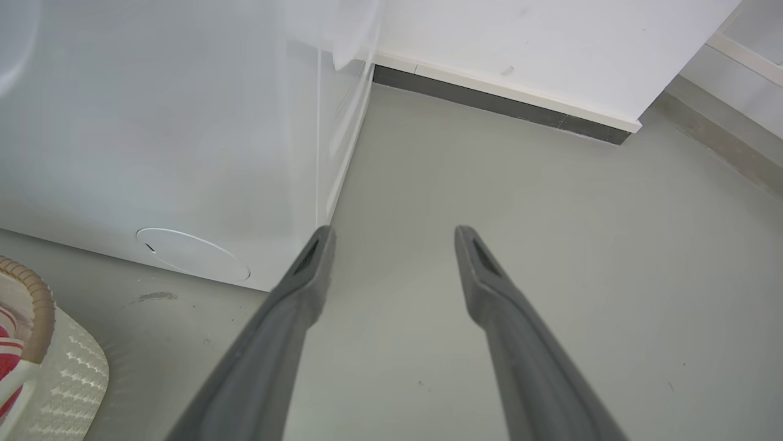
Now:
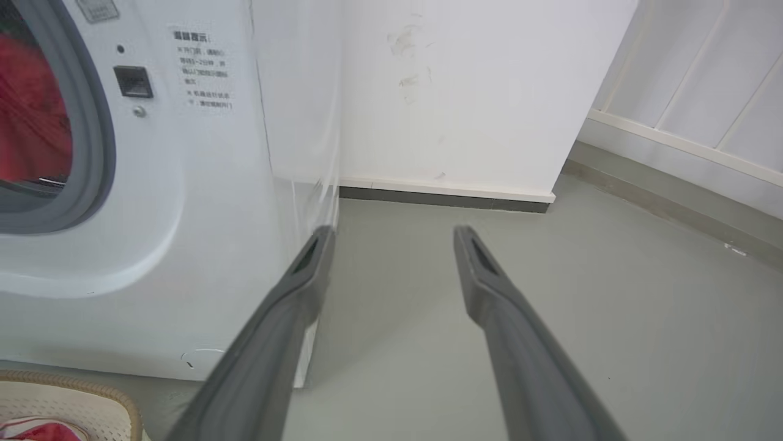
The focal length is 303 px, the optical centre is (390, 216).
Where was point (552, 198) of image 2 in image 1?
[636, 127]
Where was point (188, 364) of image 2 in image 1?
[148, 246]
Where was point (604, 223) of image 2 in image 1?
[687, 171]
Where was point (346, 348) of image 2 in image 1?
[362, 262]
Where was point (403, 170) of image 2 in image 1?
[460, 54]
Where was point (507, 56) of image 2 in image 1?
out of view
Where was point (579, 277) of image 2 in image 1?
[653, 227]
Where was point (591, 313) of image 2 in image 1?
[662, 272]
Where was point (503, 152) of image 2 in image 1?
[599, 50]
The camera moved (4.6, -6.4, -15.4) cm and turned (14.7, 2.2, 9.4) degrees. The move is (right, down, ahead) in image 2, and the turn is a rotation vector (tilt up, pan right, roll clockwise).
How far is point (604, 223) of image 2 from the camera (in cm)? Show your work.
In image 1: (687, 171)
Lens distortion: too large to triangulate
Estimated depth ≈ 100.8 cm
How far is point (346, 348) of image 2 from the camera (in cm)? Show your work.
In image 1: (362, 262)
Lens distortion: small
Without the rotation = (362, 262) rotated by (-14.7, -2.2, -9.4) degrees = (363, 352)
Shift in x = 363 - 346 = 17 px
Pixels from centre = 363 - 390 = -27 px
Depth = (focal length · move right - pixels from centre · move ahead) / shift = (303 · 4.6 - (-27) · (-15.4)) / 17 = (1393.8 - 415.8) / 17 = 978 / 17 = 57.5 cm
